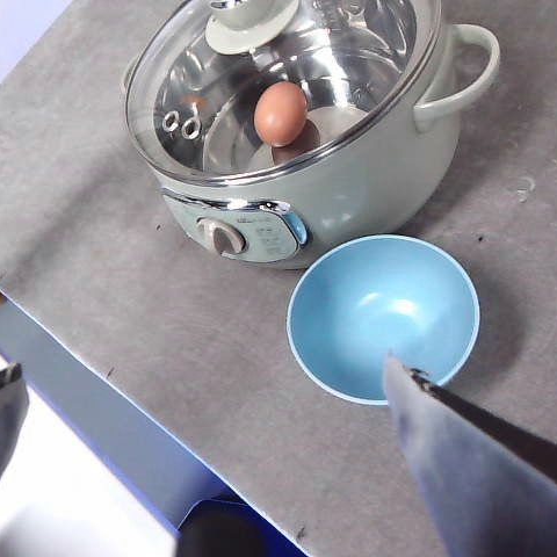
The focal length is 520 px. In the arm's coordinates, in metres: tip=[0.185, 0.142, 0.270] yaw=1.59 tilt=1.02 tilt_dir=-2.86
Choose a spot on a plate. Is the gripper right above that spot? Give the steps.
Plate: pixel (384, 317)
Going straight down, the gripper lands at: (364, 533)
Gap right in the image: about 0.039 m
Gap up in the image: about 0.140 m
Image right, in the arm's axes = (cos(yaw), sin(yaw)) = (cos(1.59), sin(1.59)) = (-0.019, 1.000)
Image up, in the arm's axes = (-sin(yaw), cos(yaw)) = (-1.000, -0.019)
Move = gap right * image right + gap up * image up = 0.039 * (-0.019, 1.000) + 0.140 * (-1.000, -0.019) = (-0.141, 0.036) m
Goal = tip + move = (0.185, 0.142) + (-0.141, 0.036) = (0.044, 0.178) m
Length of the move = sqrt((-0.141)^2 + 0.036^2) = 0.146 m
Lined up (within 0.02 m)? 0.146 >= 0.02, so no
